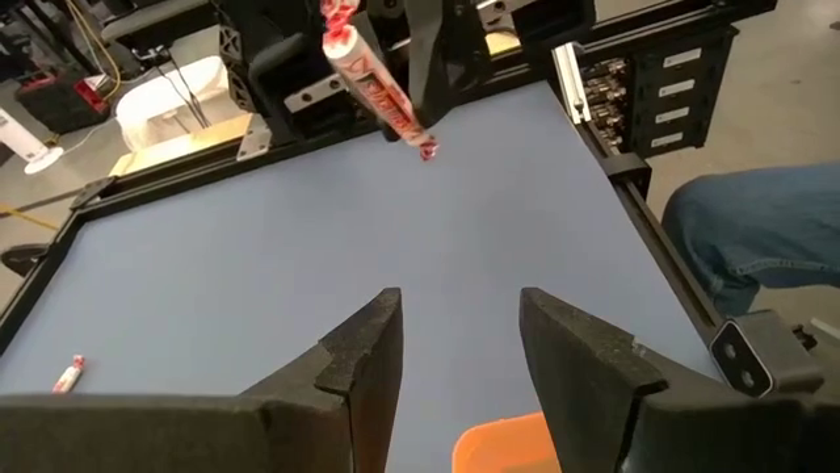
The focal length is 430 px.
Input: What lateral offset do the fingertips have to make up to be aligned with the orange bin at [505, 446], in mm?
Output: Right: 37 millimeters
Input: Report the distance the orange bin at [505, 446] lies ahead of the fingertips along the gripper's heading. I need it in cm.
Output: 9.4 centimeters
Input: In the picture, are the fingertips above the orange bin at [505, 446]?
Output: Yes
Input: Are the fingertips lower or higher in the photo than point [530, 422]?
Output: Higher
